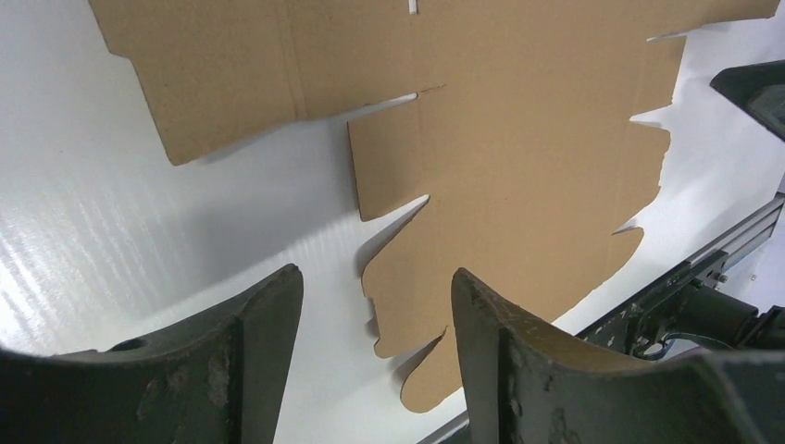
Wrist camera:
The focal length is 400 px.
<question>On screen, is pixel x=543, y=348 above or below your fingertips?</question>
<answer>Below.</answer>
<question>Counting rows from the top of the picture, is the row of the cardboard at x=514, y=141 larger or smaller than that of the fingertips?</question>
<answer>Smaller.</answer>
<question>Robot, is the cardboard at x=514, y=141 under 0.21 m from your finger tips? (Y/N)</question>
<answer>Y.</answer>
